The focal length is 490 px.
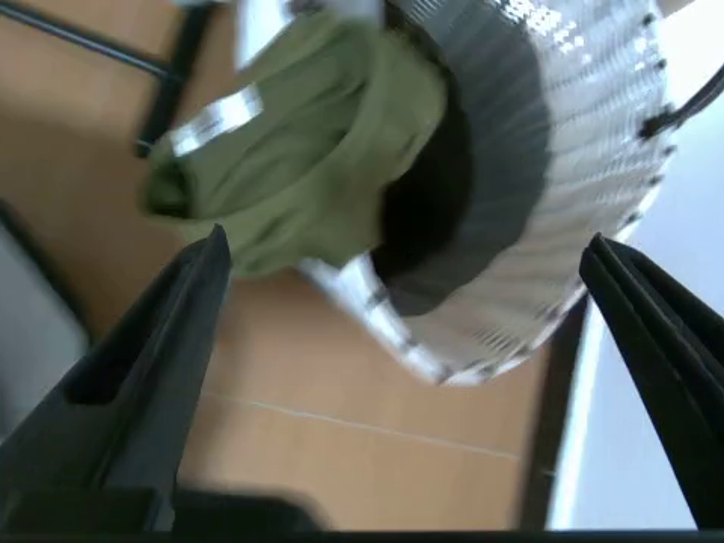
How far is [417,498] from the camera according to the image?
0.76 metres

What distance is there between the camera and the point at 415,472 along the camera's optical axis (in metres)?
0.76

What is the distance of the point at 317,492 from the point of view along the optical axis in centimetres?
71.0

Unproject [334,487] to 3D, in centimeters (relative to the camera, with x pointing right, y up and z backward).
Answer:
(-4.0, -31.7, -71.7)

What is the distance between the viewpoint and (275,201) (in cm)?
26.5

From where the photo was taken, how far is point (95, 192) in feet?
2.02

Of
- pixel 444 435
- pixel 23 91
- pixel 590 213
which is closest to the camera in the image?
pixel 590 213

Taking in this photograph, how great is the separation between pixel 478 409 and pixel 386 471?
17.7 cm

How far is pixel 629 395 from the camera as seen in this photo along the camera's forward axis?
0.72 m

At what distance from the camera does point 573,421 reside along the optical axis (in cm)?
78.3

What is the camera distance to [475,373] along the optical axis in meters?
0.33

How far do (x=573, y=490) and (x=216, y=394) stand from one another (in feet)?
1.86

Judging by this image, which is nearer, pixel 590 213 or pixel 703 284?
pixel 590 213

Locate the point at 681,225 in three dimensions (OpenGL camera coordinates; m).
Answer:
(0.456, 0.066, -0.685)

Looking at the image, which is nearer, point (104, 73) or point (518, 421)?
point (104, 73)

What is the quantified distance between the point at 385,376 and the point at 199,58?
512 mm

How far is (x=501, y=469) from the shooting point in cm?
80.6

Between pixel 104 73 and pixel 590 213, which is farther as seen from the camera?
pixel 104 73

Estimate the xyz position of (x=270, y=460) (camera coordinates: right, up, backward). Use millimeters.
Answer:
(-127, -265, -688)

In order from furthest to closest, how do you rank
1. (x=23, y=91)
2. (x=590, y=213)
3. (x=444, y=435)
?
(x=444, y=435)
(x=23, y=91)
(x=590, y=213)

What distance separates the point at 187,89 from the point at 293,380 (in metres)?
0.42

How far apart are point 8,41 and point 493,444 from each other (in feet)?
2.87

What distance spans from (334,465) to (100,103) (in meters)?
0.58
